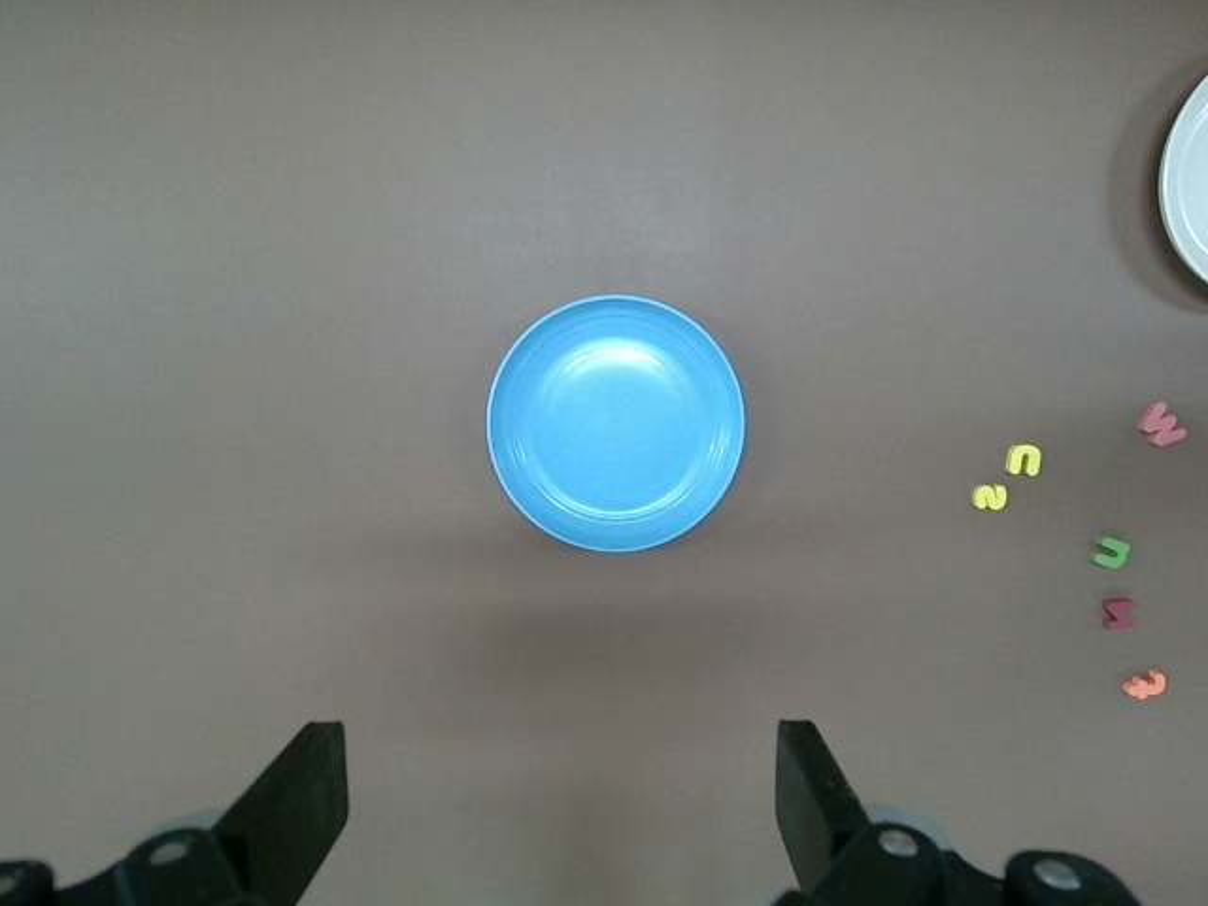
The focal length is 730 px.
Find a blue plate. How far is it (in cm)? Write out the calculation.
Pixel: (614, 410)
Opposite edges: (487, 423), (742, 423)
Span in the image = 742 - 487 = 255 px
Real span ≈ 19.5 cm
Distance from the camera = focal length * real span / span in the image = 730 * 19.5 / 255 = 55.8 cm
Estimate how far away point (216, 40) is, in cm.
54.8
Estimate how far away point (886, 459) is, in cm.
58.8
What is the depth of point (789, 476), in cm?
59.0
